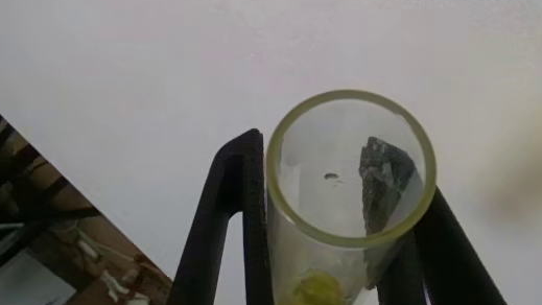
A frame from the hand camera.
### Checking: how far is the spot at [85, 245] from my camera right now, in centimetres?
259.5 cm

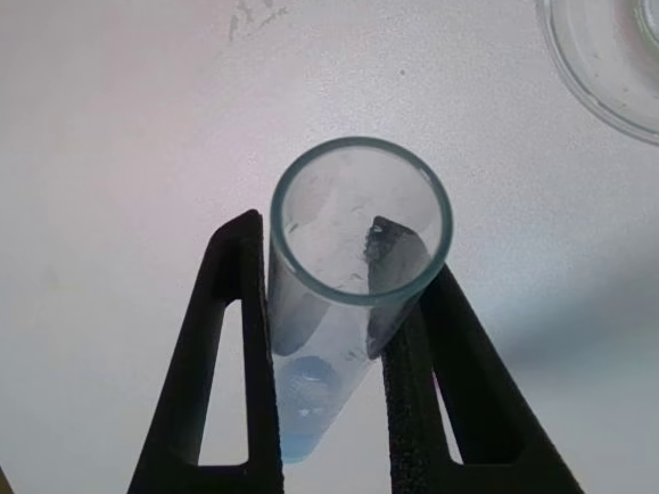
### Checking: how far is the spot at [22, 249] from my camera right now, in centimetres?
38.0 cm

